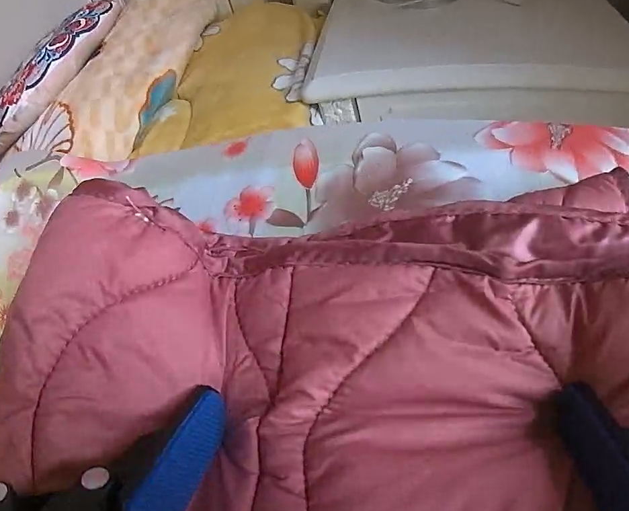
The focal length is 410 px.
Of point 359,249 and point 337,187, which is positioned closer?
point 359,249

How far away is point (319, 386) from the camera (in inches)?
4.08

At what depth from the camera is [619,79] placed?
41.0 centimetres

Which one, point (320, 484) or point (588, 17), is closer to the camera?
point (320, 484)

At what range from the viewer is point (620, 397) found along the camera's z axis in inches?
3.03

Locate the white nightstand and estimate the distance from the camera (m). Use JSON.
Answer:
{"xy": [494, 57], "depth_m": 0.469}

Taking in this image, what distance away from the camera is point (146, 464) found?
0.077 m

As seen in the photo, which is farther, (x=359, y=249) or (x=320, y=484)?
(x=359, y=249)

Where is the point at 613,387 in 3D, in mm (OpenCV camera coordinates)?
(72, 33, 79)

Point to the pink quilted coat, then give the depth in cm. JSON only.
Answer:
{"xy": [427, 440], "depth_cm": 9.0}

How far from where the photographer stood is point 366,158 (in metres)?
0.197

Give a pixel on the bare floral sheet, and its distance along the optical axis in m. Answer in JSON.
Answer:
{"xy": [392, 170], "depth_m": 0.189}

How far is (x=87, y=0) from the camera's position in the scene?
2.403 feet

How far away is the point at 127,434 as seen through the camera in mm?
91

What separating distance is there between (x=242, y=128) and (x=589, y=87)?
0.466 meters

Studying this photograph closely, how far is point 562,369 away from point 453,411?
0.030 meters

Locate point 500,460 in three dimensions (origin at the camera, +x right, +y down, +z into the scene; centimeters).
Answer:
(4.3, 5.0, 8.3)

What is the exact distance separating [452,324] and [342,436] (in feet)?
0.128

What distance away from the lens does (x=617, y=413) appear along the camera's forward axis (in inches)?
3.01

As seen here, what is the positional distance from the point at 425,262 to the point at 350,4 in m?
0.706
